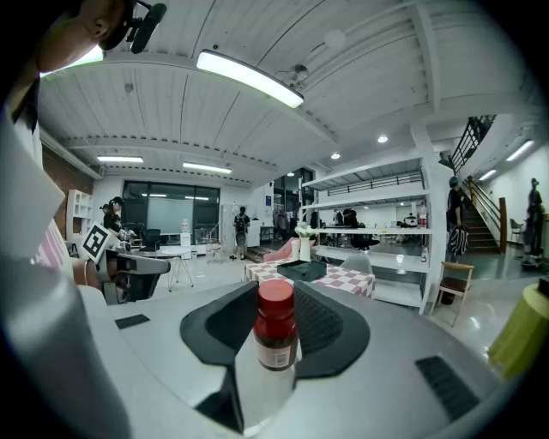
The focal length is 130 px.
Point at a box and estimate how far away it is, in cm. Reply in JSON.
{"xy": [296, 270], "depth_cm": 75.1}
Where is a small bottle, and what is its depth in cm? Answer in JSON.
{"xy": [275, 329], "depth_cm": 9.3}
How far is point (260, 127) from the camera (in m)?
2.110
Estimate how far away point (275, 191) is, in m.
6.419
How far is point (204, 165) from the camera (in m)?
2.850
